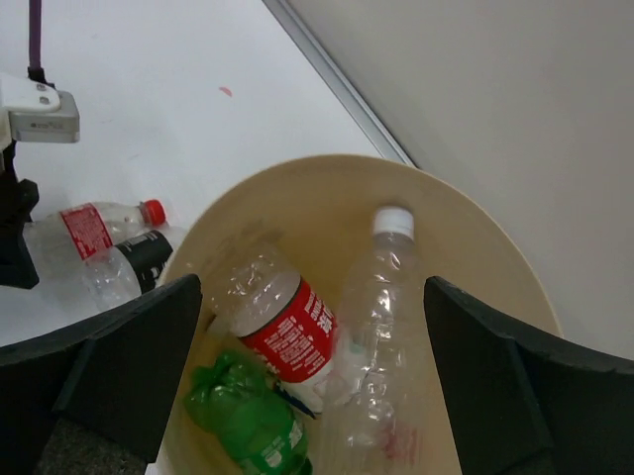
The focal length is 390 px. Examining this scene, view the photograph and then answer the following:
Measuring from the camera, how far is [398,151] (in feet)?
1.973

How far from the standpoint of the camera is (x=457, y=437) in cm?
11.3

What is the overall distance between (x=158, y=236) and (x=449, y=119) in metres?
0.389

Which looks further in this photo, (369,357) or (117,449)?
(369,357)

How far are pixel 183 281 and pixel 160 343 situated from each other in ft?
0.087

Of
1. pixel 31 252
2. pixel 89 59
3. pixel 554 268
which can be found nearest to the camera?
pixel 31 252

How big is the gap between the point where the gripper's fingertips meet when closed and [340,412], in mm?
120

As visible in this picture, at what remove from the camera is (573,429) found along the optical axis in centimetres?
6.0

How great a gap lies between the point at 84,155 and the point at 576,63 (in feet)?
1.772

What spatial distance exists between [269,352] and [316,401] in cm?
5.1

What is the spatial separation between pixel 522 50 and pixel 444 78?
11.0cm

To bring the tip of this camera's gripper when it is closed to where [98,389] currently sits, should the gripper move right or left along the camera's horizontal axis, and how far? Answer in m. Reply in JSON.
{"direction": "left", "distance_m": 0.044}

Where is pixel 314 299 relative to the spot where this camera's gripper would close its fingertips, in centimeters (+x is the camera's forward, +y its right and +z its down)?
(12.5, -0.2, 2.6)

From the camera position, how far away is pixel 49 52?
512 mm

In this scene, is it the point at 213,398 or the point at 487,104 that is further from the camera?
the point at 487,104

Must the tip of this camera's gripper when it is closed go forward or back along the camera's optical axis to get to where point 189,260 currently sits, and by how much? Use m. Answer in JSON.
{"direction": "forward", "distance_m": 0.067}

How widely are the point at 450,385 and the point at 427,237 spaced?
0.586ft

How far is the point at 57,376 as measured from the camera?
7.2cm

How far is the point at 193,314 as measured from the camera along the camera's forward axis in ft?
0.469

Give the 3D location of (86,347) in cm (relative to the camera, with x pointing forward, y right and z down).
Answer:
(8.1, -5.0, 2.4)

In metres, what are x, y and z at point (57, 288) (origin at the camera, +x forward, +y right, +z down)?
(0.390, -0.272, 0.055)

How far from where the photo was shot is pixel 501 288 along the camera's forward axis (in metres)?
0.262

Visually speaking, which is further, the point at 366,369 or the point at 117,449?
the point at 366,369

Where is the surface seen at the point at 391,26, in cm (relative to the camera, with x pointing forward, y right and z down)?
(53.5, 9.1, -28.9)

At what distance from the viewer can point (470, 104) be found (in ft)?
1.579

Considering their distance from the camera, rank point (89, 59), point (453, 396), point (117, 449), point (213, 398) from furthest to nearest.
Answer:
point (89, 59) → point (213, 398) → point (453, 396) → point (117, 449)

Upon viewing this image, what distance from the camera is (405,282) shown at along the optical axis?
0.267m
